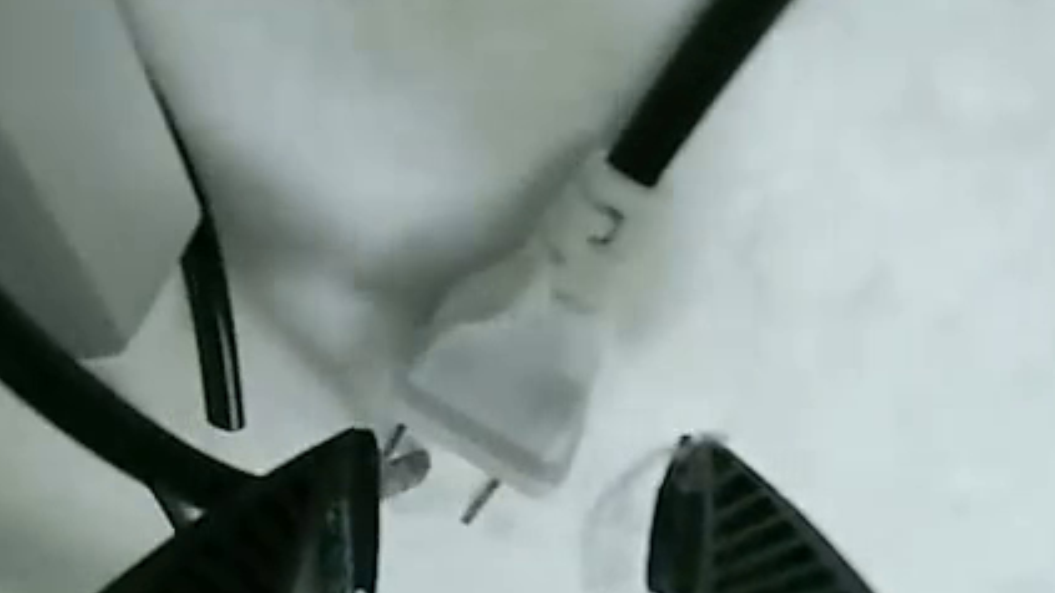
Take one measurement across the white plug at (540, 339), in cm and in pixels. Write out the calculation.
Physical span ≈ 1.8 cm
Edge pixels: (441, 309), (600, 358)
Apparent span = √((600 - 441)² + (358 - 309)²) = 166 px
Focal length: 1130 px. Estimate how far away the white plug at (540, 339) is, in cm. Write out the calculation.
Distance = focal length × physical span / apparent span = 1130 × 1.8 / 166 = 12.3 cm
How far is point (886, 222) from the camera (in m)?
0.106
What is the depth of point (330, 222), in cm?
11.9
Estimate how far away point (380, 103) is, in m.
0.105
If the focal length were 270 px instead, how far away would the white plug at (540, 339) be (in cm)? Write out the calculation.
Distance = focal length × physical span / apparent span = 270 × 1.8 / 166 = 2.9 cm
